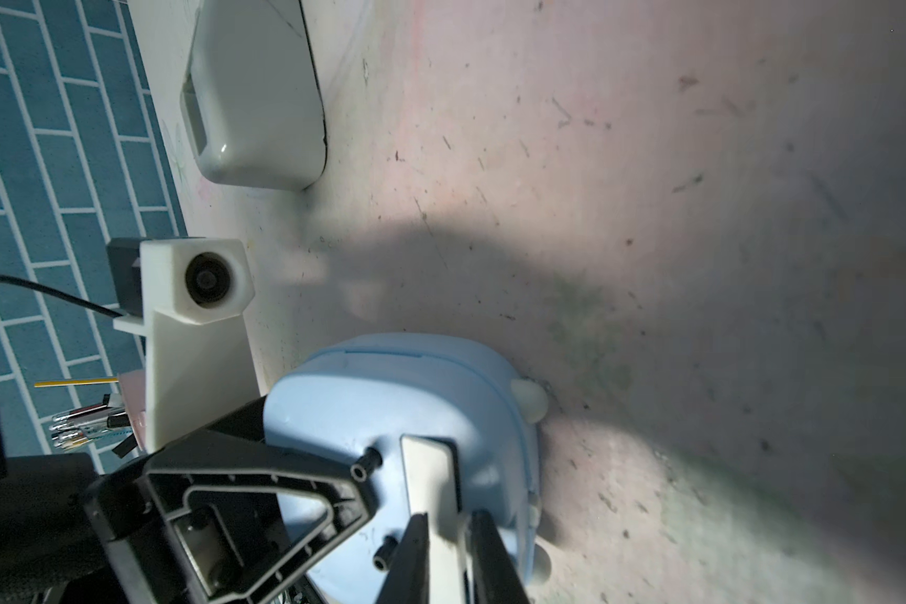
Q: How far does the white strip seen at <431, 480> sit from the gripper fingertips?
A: It measures 12 mm.
